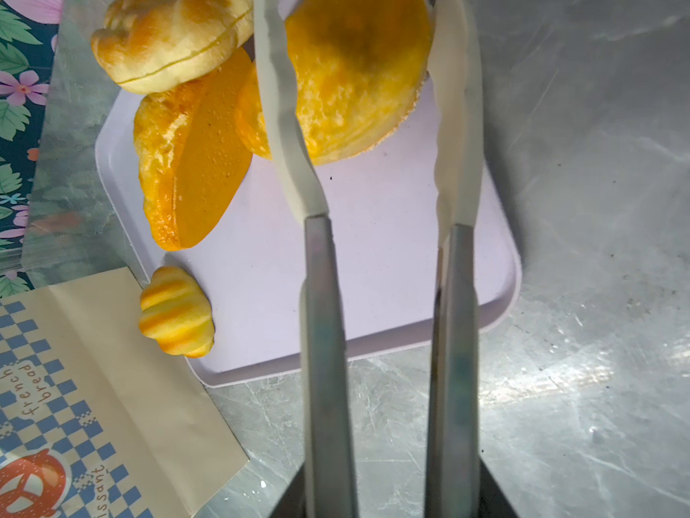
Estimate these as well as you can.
Input: how far till the fingertips are even with the tray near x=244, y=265
Measure in inches.
Output: 7.8 in.
Input: Does the end effector have to travel left to line up with the tray? Yes or no?
Output: Yes.
